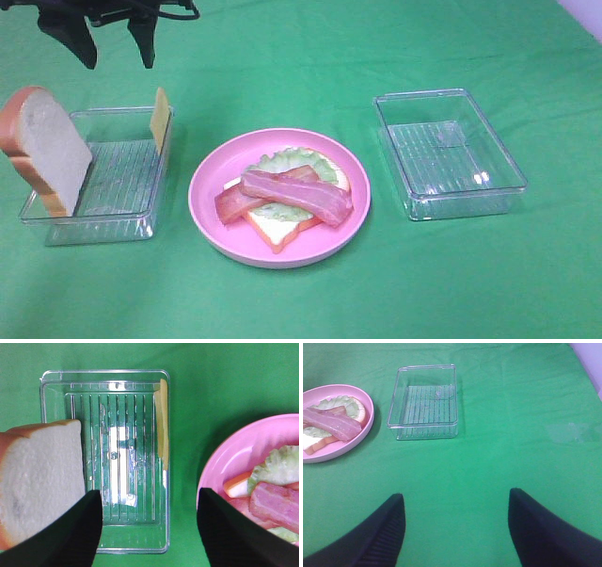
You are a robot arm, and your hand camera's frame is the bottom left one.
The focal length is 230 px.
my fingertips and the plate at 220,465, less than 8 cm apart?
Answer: nope
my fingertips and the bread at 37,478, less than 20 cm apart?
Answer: yep
